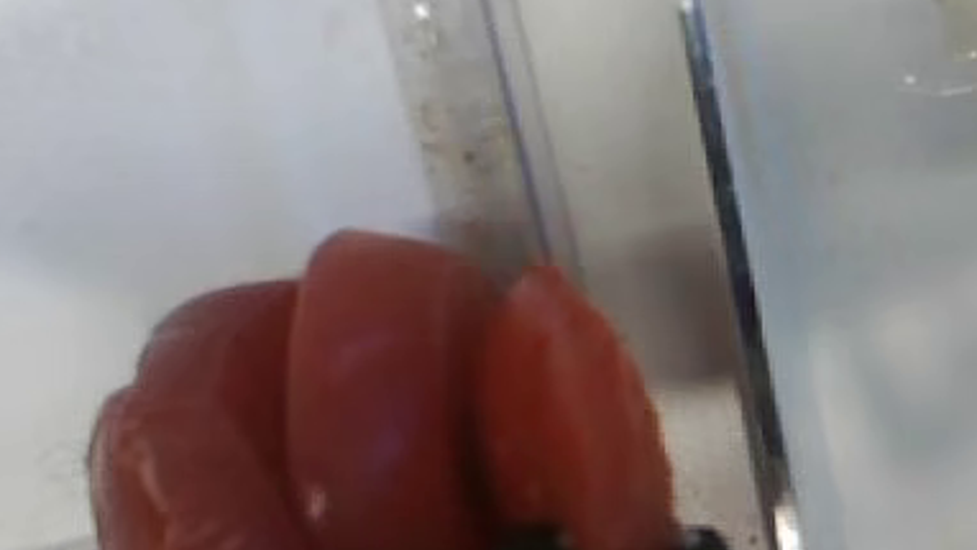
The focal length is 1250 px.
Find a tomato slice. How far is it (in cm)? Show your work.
Position in the image: (395, 310)
Endpoints: (291, 471), (477, 475)
Span in the image = sqrt((477 - 291)^2 + (475 - 471)^2) = 186 px
Real span ≈ 1.9 cm
Depth = focal length * real span / span in the image = 1250 * 1.9 / 186 = 12.8 cm
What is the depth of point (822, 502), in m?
0.174
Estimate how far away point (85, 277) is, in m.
0.168
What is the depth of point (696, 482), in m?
0.175
